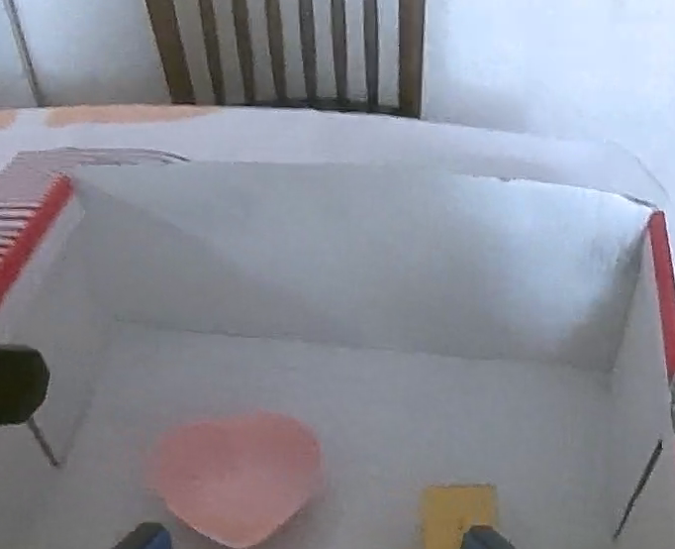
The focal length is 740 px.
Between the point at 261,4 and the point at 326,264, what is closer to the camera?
the point at 326,264

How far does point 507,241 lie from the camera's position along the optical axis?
12.68 inches

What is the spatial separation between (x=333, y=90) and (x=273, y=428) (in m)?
0.995

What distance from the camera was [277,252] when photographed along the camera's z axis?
0.351 metres

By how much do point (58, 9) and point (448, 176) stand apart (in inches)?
45.50

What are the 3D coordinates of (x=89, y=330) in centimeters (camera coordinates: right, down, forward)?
(-12.8, 2.7, 36.4)

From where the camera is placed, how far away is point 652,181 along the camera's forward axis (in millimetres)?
483

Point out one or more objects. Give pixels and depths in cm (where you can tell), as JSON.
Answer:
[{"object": "yellow flat box", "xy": [448, 533]}, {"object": "pink heart-shaped dish", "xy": [240, 474], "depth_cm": 30.4}, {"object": "red-edged white cardboard box", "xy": [632, 284]}]

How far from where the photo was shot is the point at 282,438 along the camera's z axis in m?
0.316

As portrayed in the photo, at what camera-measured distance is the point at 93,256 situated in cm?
36.2

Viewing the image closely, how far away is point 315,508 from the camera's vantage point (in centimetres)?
31.2

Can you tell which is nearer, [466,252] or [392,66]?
[466,252]

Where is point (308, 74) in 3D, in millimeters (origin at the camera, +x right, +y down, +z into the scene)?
(-48, -341, 1224)

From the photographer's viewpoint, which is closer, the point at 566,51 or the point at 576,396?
the point at 576,396

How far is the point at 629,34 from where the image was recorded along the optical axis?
108.2 centimetres

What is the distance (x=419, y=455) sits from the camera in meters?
0.330

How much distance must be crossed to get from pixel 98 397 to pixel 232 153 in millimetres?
227

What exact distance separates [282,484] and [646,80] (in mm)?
1072
